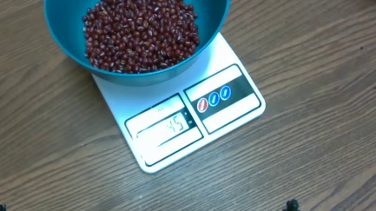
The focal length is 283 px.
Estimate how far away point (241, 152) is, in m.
0.306
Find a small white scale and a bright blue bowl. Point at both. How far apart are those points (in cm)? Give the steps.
Small white scale: pixel (194, 115), depth: about 30.3 cm
Bright blue bowl: pixel (135, 18), depth: about 29.9 cm
Gap in the image plane: about 12.0 cm
Depth gap = 30.3 - 29.9 = 0.4 cm
Total distance = sqrt(gap in the image plane^2 + depth gap^2) = sqrt(12.0^2 + 0.4^2) = 12.0 cm
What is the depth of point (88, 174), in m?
0.310
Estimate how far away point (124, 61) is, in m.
0.285
